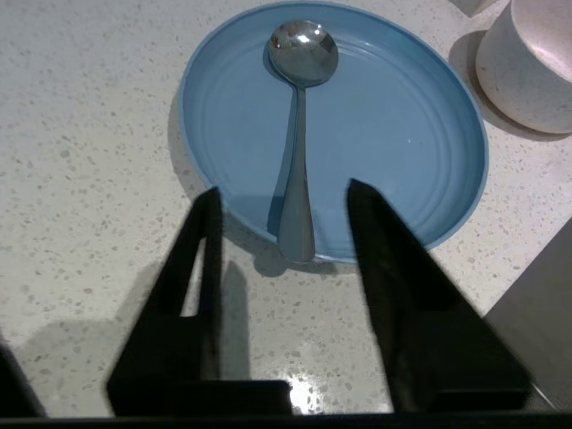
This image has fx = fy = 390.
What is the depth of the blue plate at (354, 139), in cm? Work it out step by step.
Actual size ≈ 19.7 cm
Edges: (183, 75), (484, 189)
Size in pixels = sqrt((484 - 183)^2 + (189 - 75)^2) = 322 px
Depth = focal length * actual size / size in pixels = 390 * 19.7 / 322 = 23.9 cm
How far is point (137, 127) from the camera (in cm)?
25.4
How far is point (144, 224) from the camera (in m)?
0.227
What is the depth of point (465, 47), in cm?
31.7
